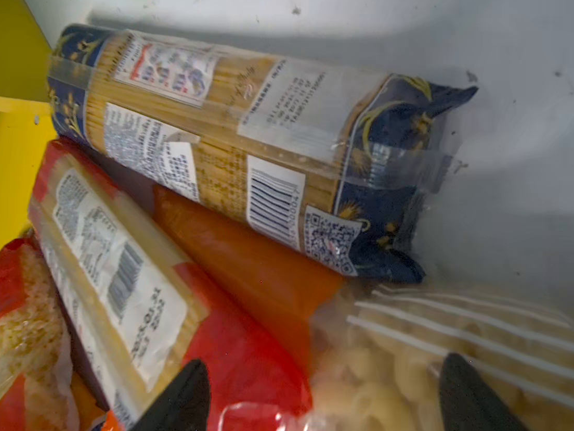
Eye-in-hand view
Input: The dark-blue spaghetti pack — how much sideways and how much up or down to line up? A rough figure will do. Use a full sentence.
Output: Before approaching the dark-blue spaghetti pack, the arm must first move 29 mm left and 31 mm up.
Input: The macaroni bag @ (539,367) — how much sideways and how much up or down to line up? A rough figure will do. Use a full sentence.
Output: Before approaching the macaroni bag, the arm must first move 54 mm right and 12 mm up.
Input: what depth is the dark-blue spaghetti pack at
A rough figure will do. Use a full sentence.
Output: Relative to the camera, the dark-blue spaghetti pack sits at a depth of 144 mm.
